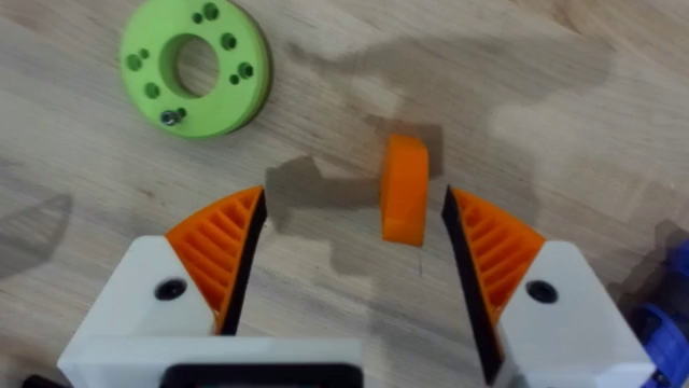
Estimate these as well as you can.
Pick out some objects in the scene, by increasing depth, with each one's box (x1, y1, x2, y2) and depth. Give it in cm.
orange plastic block: [381, 135, 428, 246]; 19.7 cm
green plastic ring: [121, 0, 271, 138]; 23.6 cm

